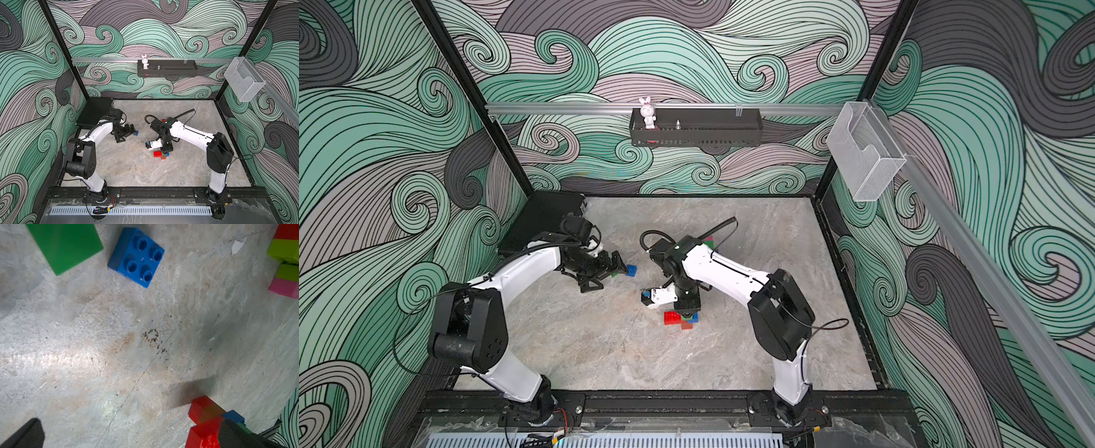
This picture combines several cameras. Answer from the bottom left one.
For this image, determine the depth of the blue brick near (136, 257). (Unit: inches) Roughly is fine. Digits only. 5
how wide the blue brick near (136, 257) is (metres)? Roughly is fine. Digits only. 0.04
